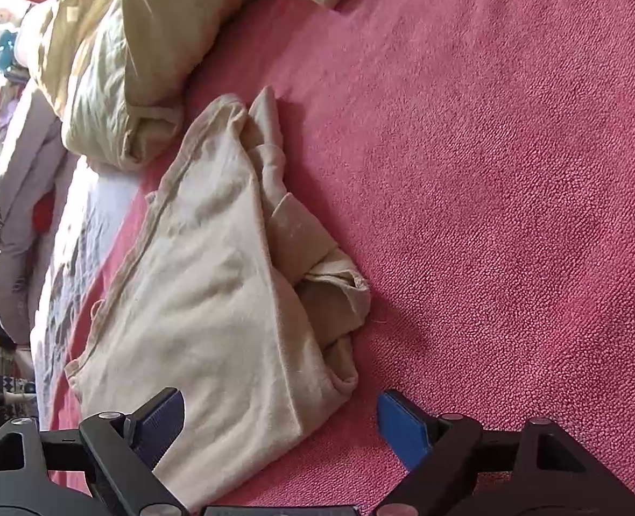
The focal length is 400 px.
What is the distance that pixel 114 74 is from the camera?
376mm

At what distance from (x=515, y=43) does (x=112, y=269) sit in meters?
0.443

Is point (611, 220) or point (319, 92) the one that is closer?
point (611, 220)

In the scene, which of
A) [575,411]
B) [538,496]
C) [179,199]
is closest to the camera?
[538,496]

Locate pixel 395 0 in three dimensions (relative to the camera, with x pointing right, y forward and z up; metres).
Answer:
(0.048, 0.195, 0.149)

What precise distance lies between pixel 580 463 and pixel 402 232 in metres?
0.117

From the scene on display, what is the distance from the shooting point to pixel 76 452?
0.240ft

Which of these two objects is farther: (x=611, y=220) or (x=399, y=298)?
(x=399, y=298)

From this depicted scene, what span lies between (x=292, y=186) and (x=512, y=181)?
126 mm

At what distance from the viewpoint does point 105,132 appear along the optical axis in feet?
1.277

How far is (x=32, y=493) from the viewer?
0.153ft

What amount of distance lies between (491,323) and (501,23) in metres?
0.131

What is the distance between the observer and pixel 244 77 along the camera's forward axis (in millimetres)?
297

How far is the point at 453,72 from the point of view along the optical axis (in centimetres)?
16.2

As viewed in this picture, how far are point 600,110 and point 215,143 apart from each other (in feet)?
0.787

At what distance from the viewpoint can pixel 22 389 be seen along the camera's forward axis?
136.1 centimetres

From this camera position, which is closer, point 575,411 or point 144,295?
point 575,411

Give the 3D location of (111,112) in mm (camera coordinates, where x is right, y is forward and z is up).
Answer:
(-218, 376, 165)

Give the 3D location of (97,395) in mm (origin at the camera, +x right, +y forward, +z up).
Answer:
(-234, 364, -143)

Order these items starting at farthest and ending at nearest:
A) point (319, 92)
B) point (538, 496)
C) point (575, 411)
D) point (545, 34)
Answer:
point (319, 92), point (545, 34), point (575, 411), point (538, 496)

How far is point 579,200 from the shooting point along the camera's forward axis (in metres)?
0.114

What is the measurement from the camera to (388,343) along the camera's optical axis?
15.8cm

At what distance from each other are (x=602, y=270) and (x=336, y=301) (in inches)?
4.28
